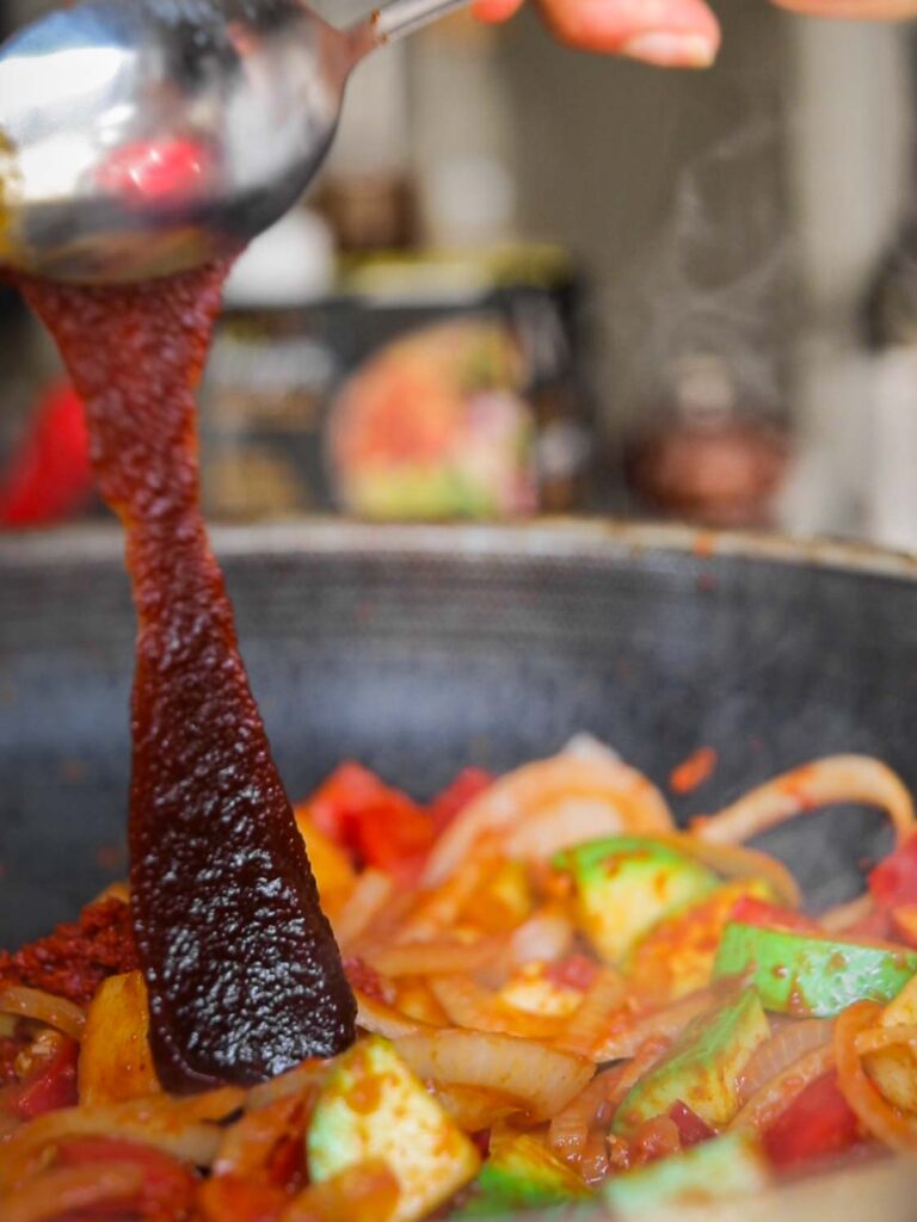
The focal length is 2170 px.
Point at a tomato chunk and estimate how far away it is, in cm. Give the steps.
Position in the image: (155, 1170)
Edges: (61, 1142), (192, 1202)
Size in pixels = √((192 − 61)² + (1202 − 1142)²) = 144 px
Actual size ≈ 2.3 cm
Depth = focal length × actual size / size in pixels = 2170 × 2.3 / 144 = 34.7 cm
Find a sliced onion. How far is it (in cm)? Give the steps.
Position in the image: (554, 804)
Edges: (435, 846), (650, 782)
Size in pixels = √((650 − 435)² + (846 − 782)²) = 224 px
Actual size ≈ 5.0 cm
Depth = focal length × actual size / size in pixels = 2170 × 5.0 / 224 = 48.4 cm
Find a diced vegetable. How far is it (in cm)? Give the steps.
Position in the image: (629, 887)
Edges: (576, 901), (711, 870)
Size in pixels = √((711 − 576)² + (901 − 870)²) = 139 px
Actual size ≈ 2.8 cm
Depth = focal length × actual size / size in pixels = 2170 × 2.8 / 139 = 43.7 cm
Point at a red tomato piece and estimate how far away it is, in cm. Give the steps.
Position in the image: (373, 821)
Edges: (321, 784), (423, 859)
Size in pixels = √((423 − 321)² + (859 − 784)²) = 127 px
Actual size ≈ 2.8 cm
Depth = focal length × actual size / size in pixels = 2170 × 2.8 / 127 = 47.8 cm
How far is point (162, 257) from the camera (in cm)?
38.2
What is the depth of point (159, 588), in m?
0.392
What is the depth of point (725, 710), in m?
0.495
